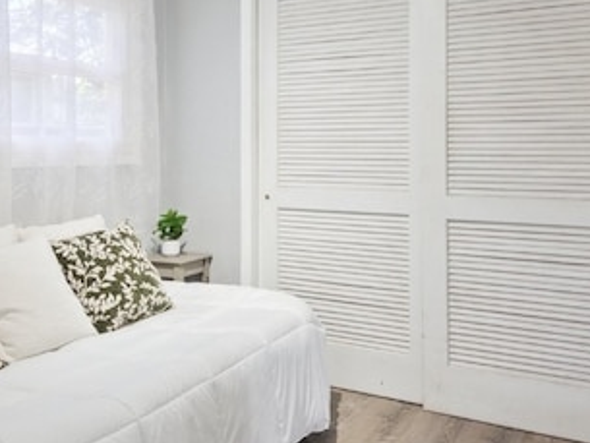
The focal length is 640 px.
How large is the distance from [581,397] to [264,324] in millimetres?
1433

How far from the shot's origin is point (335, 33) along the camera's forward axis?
333 cm

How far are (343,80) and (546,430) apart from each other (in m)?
1.89

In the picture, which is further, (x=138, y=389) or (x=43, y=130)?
(x=43, y=130)

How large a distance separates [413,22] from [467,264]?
3.94 ft

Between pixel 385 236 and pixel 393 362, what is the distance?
64 centimetres

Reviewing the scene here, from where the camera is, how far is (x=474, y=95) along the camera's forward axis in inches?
118

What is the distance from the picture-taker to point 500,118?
295 centimetres

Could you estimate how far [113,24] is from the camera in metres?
3.21

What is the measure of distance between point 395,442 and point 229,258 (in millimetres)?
1366

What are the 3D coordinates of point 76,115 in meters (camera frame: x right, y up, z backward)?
(-1.07, 0.52, -3.03)

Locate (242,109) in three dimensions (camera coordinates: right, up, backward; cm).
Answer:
(-30, 63, -354)

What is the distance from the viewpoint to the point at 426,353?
320 cm

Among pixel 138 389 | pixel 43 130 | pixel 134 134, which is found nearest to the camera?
pixel 138 389

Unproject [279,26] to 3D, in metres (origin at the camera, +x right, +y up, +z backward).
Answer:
(-0.09, 1.08, -3.47)

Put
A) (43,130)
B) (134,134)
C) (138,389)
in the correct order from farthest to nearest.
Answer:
(134,134) → (43,130) → (138,389)

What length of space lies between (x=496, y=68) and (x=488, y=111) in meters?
0.20

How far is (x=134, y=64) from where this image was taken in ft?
11.0

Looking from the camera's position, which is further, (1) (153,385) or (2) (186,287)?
(2) (186,287)

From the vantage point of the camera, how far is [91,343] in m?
2.25

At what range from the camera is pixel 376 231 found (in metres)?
3.31

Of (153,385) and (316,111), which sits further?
(316,111)

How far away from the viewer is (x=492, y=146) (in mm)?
2977
